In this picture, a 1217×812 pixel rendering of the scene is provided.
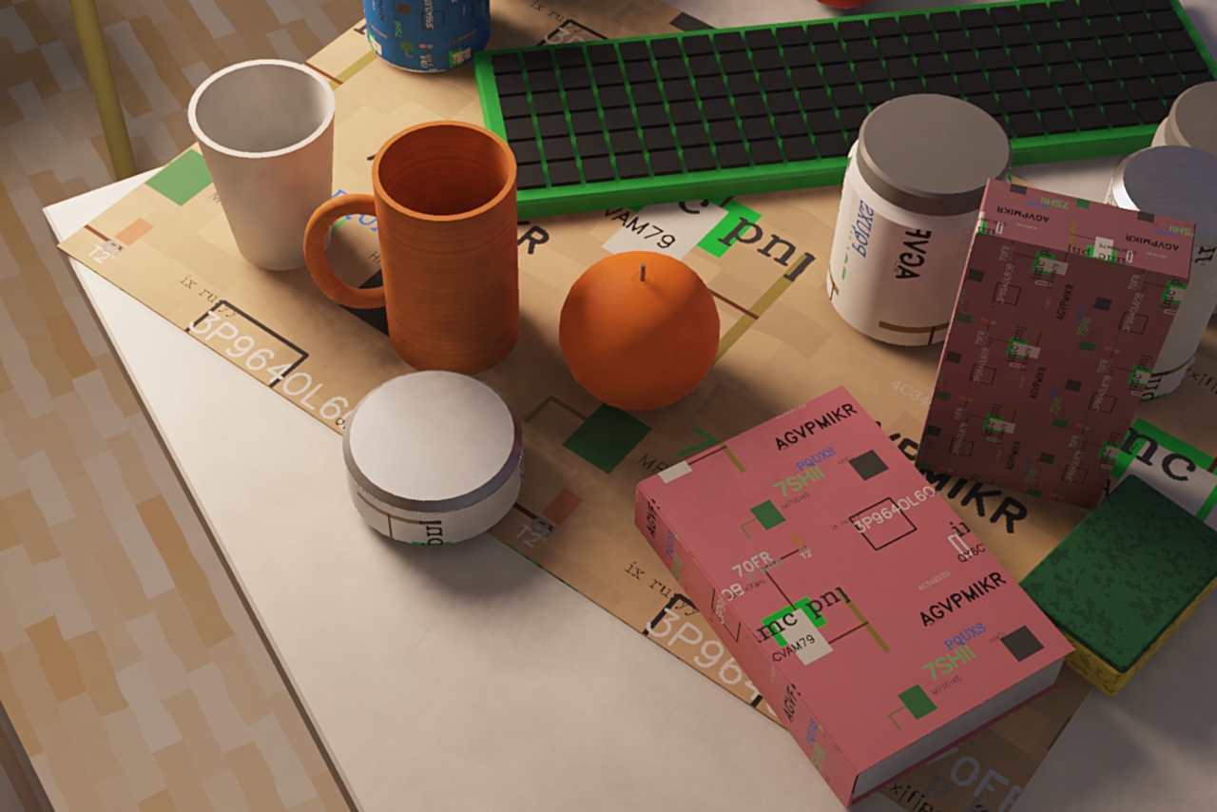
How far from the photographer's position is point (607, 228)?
96.6 centimetres

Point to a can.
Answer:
(434, 457)

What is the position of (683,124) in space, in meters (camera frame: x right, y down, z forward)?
(0.042, -0.159, 0.998)

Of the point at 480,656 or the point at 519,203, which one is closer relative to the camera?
the point at 480,656

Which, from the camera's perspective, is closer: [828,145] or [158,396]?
[158,396]

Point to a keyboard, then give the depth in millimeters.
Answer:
(822, 93), 1015 millimeters

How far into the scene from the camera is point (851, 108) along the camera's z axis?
1007mm

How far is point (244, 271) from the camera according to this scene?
0.940 m

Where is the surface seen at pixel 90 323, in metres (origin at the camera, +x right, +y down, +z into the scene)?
(-0.632, -0.100, 2.156)

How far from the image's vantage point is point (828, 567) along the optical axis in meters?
0.792

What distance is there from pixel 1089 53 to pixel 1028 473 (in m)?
0.320

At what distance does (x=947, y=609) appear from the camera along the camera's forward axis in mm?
779

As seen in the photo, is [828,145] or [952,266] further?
[828,145]

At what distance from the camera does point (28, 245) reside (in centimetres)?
223.5

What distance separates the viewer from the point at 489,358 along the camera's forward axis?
0.896 metres

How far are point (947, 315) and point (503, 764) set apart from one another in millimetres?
324

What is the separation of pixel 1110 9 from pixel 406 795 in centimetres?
64.5

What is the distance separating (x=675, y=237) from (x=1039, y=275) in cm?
26.2

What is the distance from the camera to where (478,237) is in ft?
2.707
